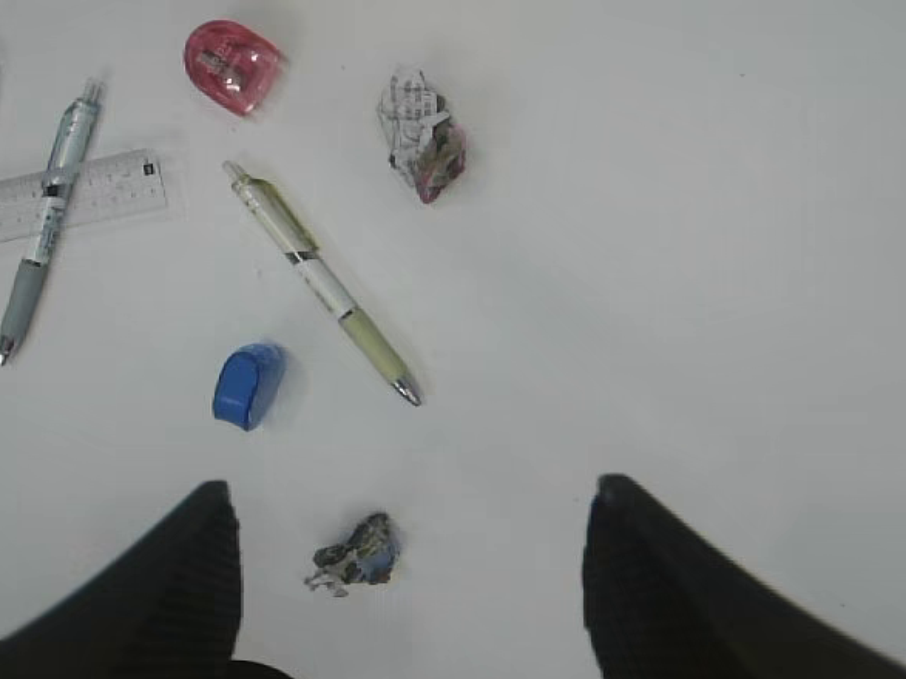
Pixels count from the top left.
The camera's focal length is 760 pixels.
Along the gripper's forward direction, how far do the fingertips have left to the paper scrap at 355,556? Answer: approx. 6.8 in
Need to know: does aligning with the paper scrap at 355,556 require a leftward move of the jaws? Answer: yes
